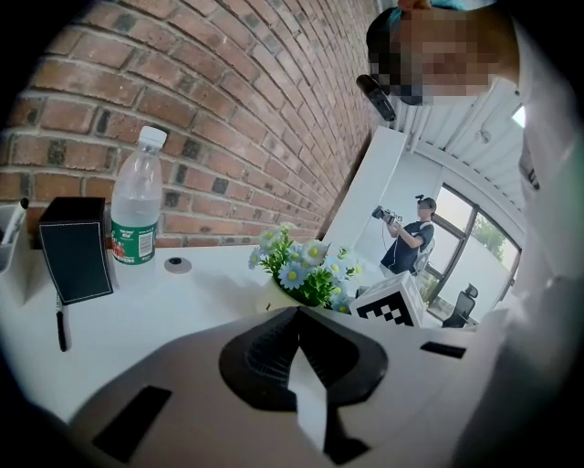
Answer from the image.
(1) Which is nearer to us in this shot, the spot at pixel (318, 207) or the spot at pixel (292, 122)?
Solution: The spot at pixel (292, 122).
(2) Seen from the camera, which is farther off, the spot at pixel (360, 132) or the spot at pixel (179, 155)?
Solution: The spot at pixel (360, 132).
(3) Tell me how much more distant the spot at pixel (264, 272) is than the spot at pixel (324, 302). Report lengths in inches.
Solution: 7.6in.
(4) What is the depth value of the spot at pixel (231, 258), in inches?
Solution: 14.6in.
